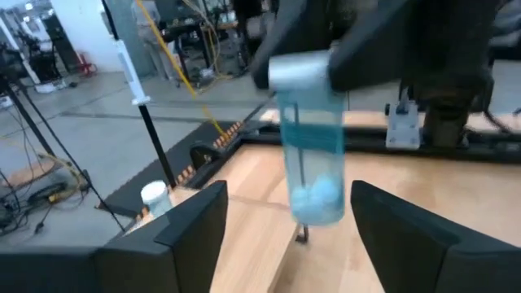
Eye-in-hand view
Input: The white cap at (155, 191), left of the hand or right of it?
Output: left
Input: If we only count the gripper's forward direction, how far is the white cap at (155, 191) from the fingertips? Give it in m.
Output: 0.151 m
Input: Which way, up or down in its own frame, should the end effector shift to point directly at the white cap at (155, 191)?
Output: down
